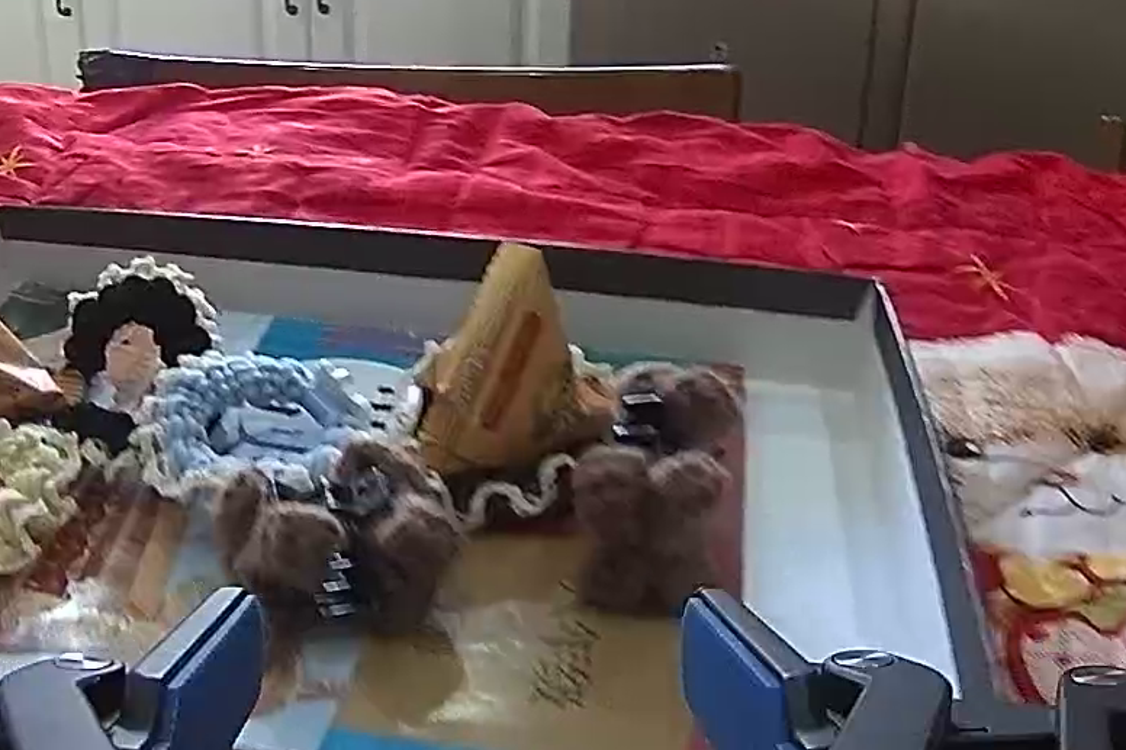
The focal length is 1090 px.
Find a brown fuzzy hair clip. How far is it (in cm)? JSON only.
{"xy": [647, 489], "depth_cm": 22.6}
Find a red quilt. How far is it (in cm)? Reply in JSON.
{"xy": [1028, 254], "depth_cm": 43.6}
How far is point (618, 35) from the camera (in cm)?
135.4
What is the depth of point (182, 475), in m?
0.258
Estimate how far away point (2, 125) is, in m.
0.560
